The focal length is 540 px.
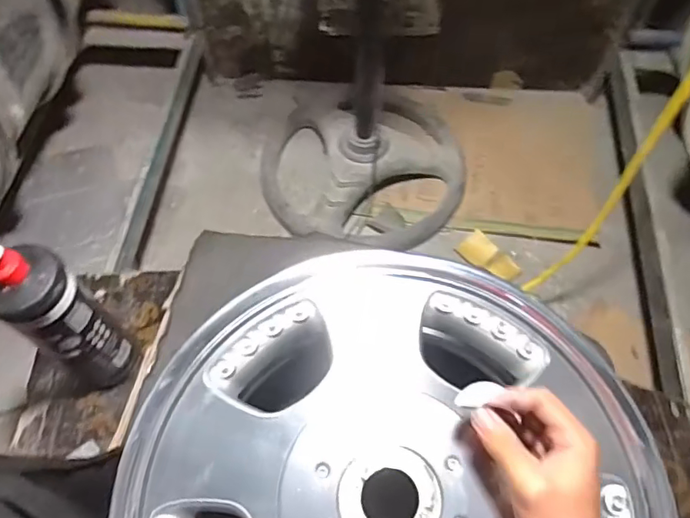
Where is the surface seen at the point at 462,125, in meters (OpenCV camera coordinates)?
(0.271, -0.306, 1.246)

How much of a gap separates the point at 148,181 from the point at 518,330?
0.684 metres

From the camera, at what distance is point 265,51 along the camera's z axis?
3.934 ft

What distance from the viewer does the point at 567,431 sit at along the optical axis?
392 millimetres

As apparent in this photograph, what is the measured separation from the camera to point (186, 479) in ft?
1.525

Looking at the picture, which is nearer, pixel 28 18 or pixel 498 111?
pixel 28 18

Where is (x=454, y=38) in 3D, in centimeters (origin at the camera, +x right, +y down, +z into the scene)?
(26.1, -52.7, 130.0)

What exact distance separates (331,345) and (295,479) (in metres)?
0.131

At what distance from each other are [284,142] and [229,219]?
0.722 ft

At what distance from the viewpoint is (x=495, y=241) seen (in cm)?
106.2

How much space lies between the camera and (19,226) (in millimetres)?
1027

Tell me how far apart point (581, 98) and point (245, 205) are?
0.817 metres

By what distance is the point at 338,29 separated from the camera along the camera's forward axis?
3.653 ft

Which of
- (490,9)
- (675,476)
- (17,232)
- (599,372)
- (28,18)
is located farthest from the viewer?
(490,9)

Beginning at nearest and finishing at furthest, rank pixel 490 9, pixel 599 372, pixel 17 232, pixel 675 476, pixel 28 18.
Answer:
pixel 599 372 → pixel 675 476 → pixel 28 18 → pixel 17 232 → pixel 490 9

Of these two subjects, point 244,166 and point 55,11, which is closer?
point 55,11

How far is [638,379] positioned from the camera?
895 mm

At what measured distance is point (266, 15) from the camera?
1.125 m

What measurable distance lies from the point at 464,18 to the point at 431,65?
128 mm

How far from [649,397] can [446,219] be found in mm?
489

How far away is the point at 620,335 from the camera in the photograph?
934mm

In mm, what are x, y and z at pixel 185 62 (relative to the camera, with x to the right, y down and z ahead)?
(-333, -408, 1128)

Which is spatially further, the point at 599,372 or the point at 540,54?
the point at 540,54
